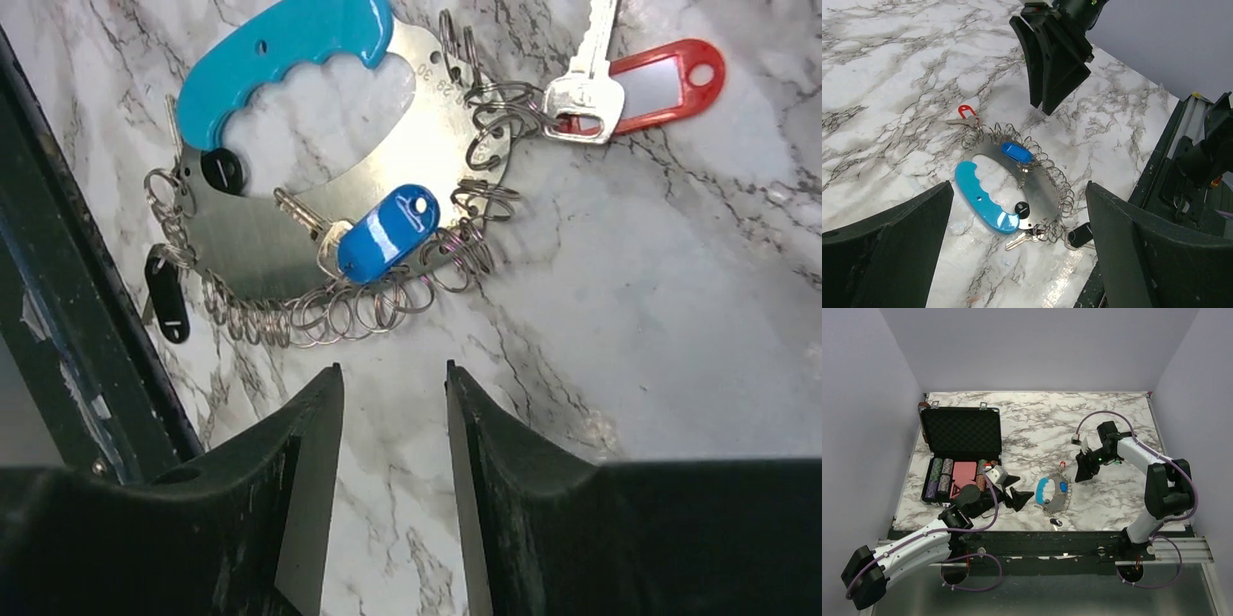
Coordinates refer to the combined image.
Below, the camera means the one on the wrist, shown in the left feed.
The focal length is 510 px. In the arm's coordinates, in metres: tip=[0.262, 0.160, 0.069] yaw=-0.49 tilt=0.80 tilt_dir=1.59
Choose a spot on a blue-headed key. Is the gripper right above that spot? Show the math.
Blue-headed key: pixel (390, 231)
Where the gripper would land: (465, 333)
Gap right in the picture ≈ -0.028 m
Gap up in the picture ≈ 0.040 m
Picture right, in the arm's axes = (cos(yaw), sin(yaw)) = (cos(-0.49), sin(-0.49)) = (0.882, -0.471)
Picture up, in the arm's axes = (-sin(yaw), cos(yaw)) = (0.471, 0.882)
Move = gap right · picture right + gap up · picture up = -0.028 · (0.882, -0.471) + 0.040 · (0.471, 0.882) = (-0.006, 0.048) m
Target = tip + move = (0.262, 0.160) + (-0.006, 0.048) = (0.256, 0.208) m
Length of the move = √((-0.006)² + 0.048²) = 0.048 m
Lined up (within 0.02 m)? 0.048 ≥ 0.02, so no
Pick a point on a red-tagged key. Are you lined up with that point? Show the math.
Red-tagged key: pixel (642, 87)
Where the gripper would land: (465, 333)
Gap right in the picture ≈ 0.060 m
Gap up in the picture ≈ 0.085 m
Picture right, in the arm's axes = (cos(yaw), sin(yaw)) = (cos(-0.49), sin(-0.49)) = (0.882, -0.471)
Picture up, in the arm's axes = (-sin(yaw), cos(yaw)) = (0.471, 0.882)
Move = gap right · picture right + gap up · picture up = 0.060 · (0.882, -0.471) + 0.085 · (0.471, 0.882) = (0.093, 0.047) m
Target = tip + move = (0.262, 0.160) + (0.093, 0.047) = (0.355, 0.207) m
Length of the move = √(0.093² + 0.047²) = 0.104 m
Lined up (within 0.02 m)? 0.104 ≥ 0.02, so no
